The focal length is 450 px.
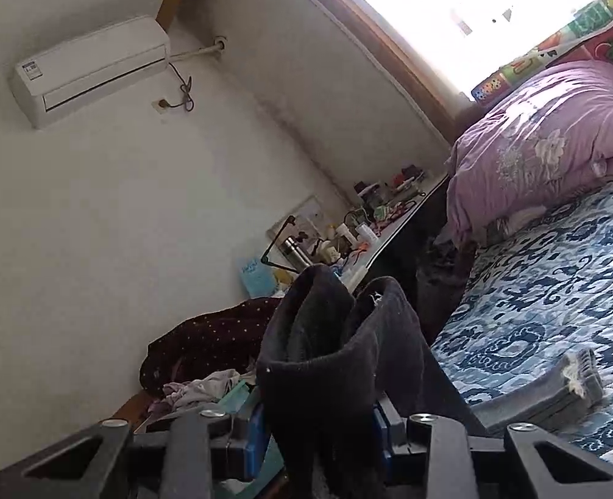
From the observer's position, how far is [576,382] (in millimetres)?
531

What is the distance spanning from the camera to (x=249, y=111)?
2.442m

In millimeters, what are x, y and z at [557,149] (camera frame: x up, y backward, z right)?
(289, -1099, 690)

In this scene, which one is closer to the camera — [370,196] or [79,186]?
[79,186]

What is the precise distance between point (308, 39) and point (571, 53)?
4.095ft

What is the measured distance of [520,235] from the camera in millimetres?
1281

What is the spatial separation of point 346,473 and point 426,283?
190.5cm

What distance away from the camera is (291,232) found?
2.006m

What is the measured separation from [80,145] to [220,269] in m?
0.905

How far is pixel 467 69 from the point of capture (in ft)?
5.800

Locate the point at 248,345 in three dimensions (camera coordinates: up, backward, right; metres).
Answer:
(-0.312, -1.453, -0.191)

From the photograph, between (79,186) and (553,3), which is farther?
(79,186)

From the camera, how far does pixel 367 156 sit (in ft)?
7.474

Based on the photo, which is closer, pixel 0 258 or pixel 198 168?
pixel 0 258

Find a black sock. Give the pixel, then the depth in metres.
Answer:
[342,365], 0.110 metres

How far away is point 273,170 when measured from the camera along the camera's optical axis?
2340mm

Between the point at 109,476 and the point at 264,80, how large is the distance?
2519 millimetres

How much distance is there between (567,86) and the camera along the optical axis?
1.177 m
